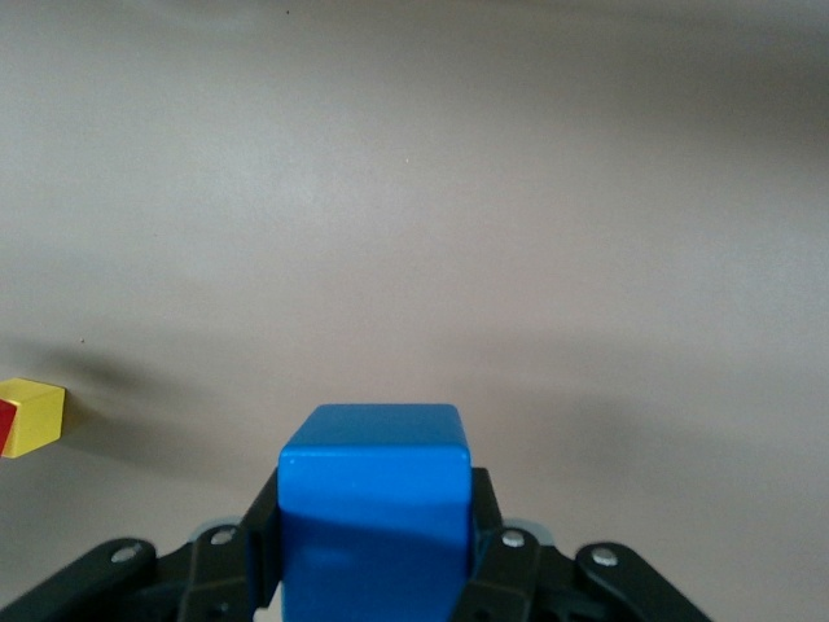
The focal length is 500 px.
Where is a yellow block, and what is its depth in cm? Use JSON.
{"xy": [33, 415], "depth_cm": 42.6}
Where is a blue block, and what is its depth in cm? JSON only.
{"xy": [373, 512], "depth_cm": 12.8}
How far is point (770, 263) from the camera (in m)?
0.392
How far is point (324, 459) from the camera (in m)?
0.128
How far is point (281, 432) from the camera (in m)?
0.444
